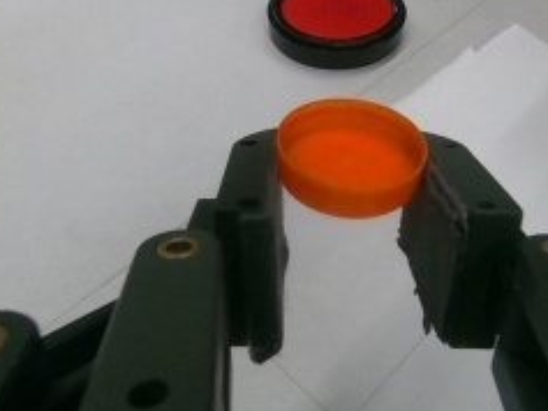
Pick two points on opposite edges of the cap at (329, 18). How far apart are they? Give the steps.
True span ≈ 6.5 cm
Edges: (269, 18), (403, 18)
Span in pixels = 403 - 269 = 134 px
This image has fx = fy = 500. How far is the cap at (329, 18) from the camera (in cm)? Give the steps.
Distance = focal length * true span / span in pixels = 500 * 6.5 / 134 = 24.3 cm
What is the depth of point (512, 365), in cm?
7.5
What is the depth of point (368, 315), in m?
0.170
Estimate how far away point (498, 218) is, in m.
0.077
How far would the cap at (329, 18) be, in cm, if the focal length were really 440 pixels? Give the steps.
Distance = focal length * true span / span in pixels = 440 * 6.5 / 134 = 21.3 cm
